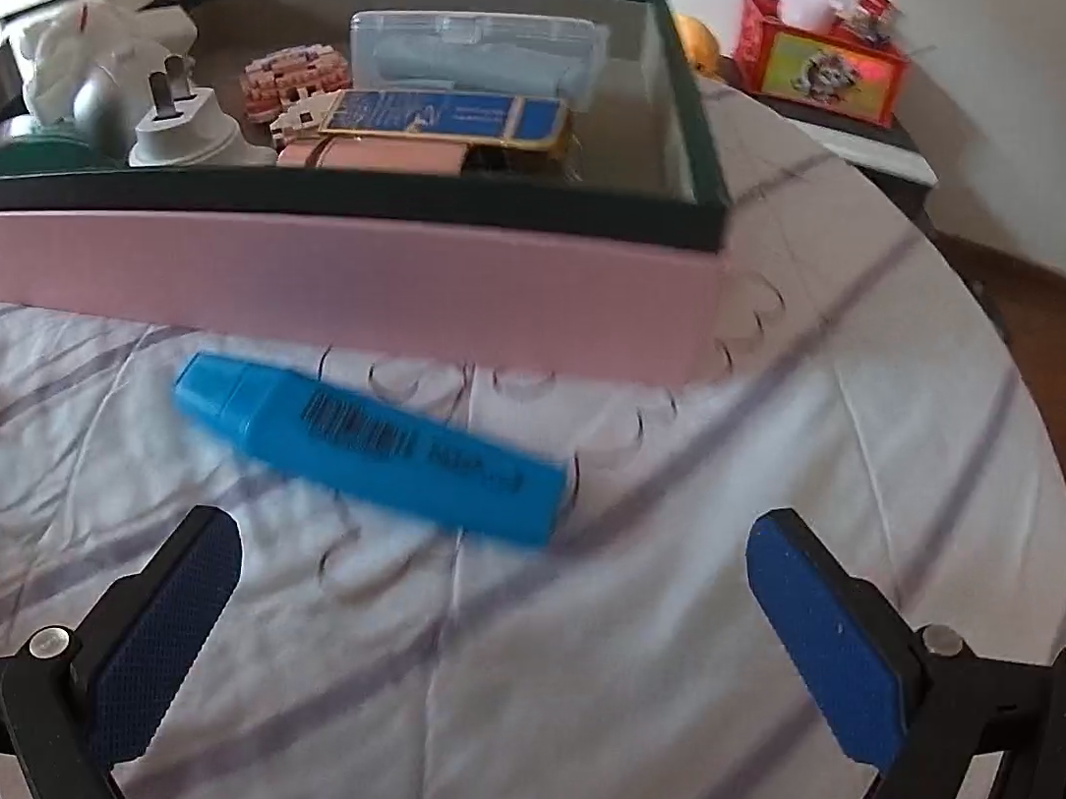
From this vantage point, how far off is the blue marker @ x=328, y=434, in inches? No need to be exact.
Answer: Around 5 in
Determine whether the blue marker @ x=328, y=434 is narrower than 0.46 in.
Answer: No
